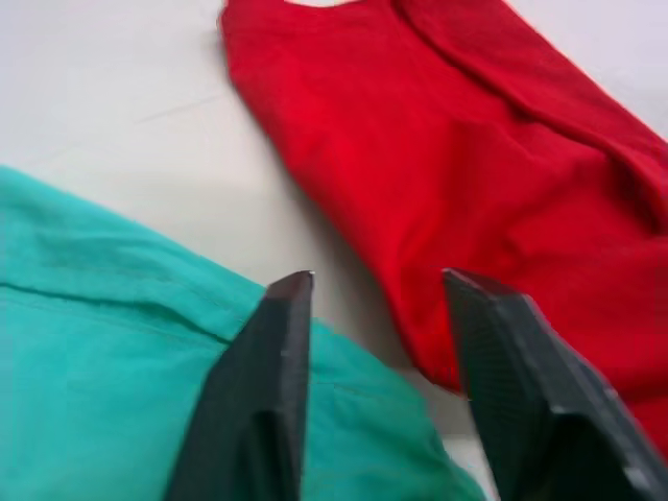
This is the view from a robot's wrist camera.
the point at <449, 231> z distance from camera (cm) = 15.7
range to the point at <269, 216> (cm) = 16.7
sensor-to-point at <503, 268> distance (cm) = 14.9
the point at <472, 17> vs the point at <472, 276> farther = point at <472, 17>
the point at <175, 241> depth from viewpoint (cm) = 15.1
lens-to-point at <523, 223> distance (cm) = 16.1
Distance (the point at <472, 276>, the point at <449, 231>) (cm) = 7.0
